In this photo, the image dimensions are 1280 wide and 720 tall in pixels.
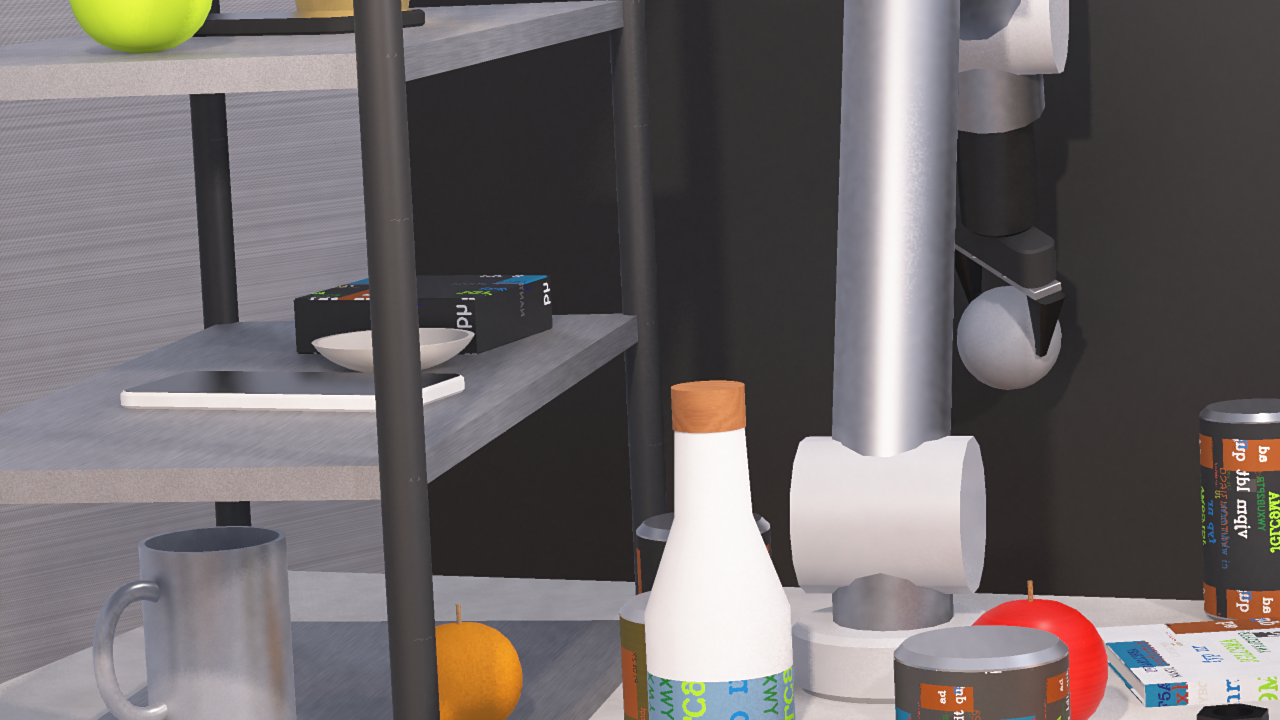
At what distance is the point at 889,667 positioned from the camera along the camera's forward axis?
1.932 m

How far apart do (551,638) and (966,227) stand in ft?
1.403

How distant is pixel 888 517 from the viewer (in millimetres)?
1935

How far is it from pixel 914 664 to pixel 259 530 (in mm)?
442

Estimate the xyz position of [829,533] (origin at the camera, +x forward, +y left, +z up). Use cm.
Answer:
(194.3, -10.0, -9.1)

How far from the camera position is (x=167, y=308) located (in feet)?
14.388

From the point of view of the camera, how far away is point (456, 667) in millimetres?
1820

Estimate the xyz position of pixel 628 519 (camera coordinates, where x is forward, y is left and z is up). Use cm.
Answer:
(256.3, 0.8, -11.1)

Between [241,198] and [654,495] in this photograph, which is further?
[241,198]

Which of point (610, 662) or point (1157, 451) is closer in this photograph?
point (610, 662)

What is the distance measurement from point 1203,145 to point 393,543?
0.947 meters

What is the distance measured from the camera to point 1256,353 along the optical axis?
2379mm

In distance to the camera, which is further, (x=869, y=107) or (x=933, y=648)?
(x=869, y=107)

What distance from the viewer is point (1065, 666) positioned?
154.7 cm

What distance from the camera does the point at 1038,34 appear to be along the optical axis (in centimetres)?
221.1

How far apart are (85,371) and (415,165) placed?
5.886ft

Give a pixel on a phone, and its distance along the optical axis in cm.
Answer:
(275, 391), 177.3 cm

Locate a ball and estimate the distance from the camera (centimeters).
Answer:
(1003, 340), 233.8 centimeters

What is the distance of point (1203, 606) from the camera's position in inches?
84.63
